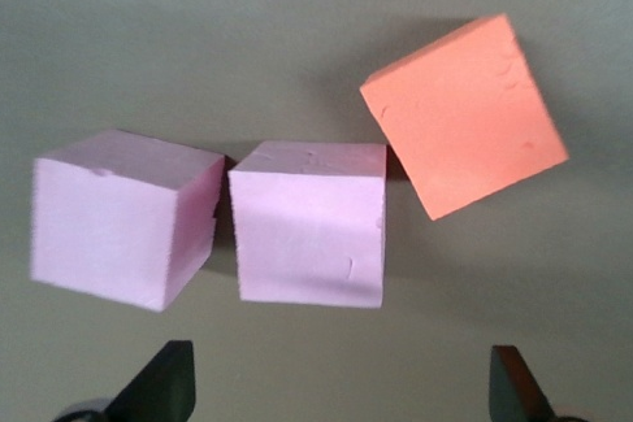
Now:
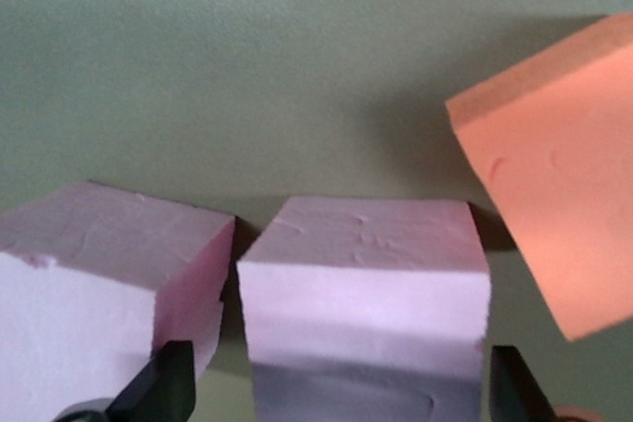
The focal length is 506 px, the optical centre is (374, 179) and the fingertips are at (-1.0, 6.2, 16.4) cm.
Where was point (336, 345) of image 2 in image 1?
[291, 225]
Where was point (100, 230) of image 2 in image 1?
[135, 158]
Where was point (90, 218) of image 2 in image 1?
[126, 151]
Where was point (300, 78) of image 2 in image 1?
[271, 58]
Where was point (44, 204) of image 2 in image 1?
[91, 142]
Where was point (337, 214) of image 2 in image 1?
[295, 150]
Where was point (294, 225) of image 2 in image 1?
[266, 155]
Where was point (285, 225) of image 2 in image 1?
[260, 155]
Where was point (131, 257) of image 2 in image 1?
[158, 173]
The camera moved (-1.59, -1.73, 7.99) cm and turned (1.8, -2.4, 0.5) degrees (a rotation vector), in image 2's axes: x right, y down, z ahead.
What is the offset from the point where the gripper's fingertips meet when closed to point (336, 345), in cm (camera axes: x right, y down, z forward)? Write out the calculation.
Match in image 1: (291, 225)
Lens distortion: small
With the camera's turn undone = (291, 225) rotated by (-1.8, 2.4, -0.5) degrees = (313, 241)
Parallax in y = 241 - 345 = -104 px
Pixels from centre = 241 - 179 = 62 px
Depth = (focal length × move down - pixels from centre × move ahead) / parallax = (506 × (-1.73) - 62 × 7.99) / (-104) = (-875.38 - 495.38) / (-104) = -1370.76 / (-104) = 13.2 cm
Right of the camera = (x - centre x) × depth / focal length = (336 - 374) × 13.2 / 506 = -1.0 cm
Down from the camera = (y - centre y) × depth / focal length = (345 - 179) × 13.2 / 506 = 4.3 cm
From the fingertips = (right, down, depth) - fingertips = (-1.0, 4.3, 13.2) - (-1.0, 6.2, 16.4) = (0.0, -1.9, -3.2) cm
Between the fingers? no
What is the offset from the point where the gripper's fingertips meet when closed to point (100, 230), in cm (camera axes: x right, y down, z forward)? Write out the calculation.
Match in image 1: (135, 158)
Lens distortion: small
With the camera's turn undone = (135, 158) rotated by (-1.8, 2.4, -0.5) degrees = (160, 176)
Parallax in x = 160 - 100 = 60 px
Pixels from centre = 160 - 374 = -214 px
Depth = (focal length × move right - pixels from centre × move ahead) / parallax = (506 × (-1.59) - (-214) × 7.99) / 60 = (-804.54 - (-1709.86)) / 60 = 905.32 / 60 = 15.1 cm
Right of the camera = (x - centre x) × depth / focal length = (100 - 374) × 15.1 / 506 = -8.2 cm
Down from the camera = (y - centre y) × depth / focal length = (230 - 179) × 15.1 / 506 = 1.5 cm
From the fingertips = (right, down, depth) - fingertips = (-8.2, 1.5, 15.1) - (-1.0, 6.2, 16.4) = (-7.2, -4.7, -1.3) cm
Between the fingers? no
